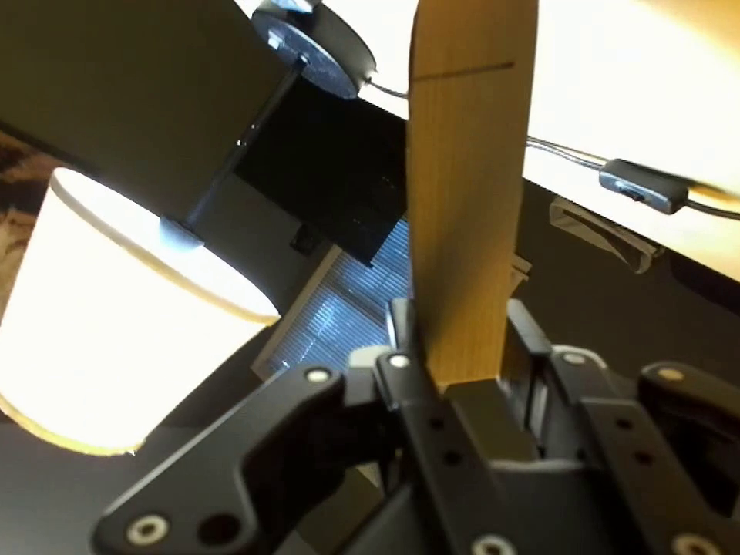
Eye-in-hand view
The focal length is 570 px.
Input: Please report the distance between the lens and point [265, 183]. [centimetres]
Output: 244.9 centimetres
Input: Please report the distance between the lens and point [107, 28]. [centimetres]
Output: 166.5 centimetres
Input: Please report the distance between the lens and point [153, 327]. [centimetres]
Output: 44.4 centimetres
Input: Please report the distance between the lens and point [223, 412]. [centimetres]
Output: 361.4 centimetres
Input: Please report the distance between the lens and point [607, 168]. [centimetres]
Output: 39.8 centimetres
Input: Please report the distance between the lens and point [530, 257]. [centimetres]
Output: 283.8 centimetres
